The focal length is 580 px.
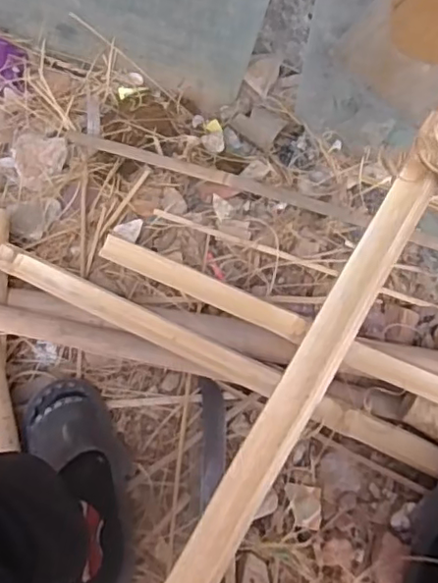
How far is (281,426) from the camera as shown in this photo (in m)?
0.352

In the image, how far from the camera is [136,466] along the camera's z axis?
91.4 cm

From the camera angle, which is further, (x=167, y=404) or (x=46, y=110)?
(x=46, y=110)

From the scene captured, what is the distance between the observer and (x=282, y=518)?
899mm

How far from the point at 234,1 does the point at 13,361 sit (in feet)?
2.388

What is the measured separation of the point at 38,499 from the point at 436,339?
665 mm

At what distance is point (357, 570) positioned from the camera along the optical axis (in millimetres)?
874

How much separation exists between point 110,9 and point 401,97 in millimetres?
588

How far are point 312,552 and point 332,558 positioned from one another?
0.027m

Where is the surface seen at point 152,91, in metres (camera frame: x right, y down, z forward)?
(-0.142, -0.427, 1.161)

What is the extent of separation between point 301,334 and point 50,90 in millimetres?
700

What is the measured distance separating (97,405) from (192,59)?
2.181 feet

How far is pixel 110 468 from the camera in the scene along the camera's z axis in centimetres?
88.3

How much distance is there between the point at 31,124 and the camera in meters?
1.098

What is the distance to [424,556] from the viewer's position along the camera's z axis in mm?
834

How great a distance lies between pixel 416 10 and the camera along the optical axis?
0.877 m

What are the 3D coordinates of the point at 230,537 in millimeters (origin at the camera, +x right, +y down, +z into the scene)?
(4, 129, 348)

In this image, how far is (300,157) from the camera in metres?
1.074

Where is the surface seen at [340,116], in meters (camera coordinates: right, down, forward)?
(0.232, -0.345, 1.090)
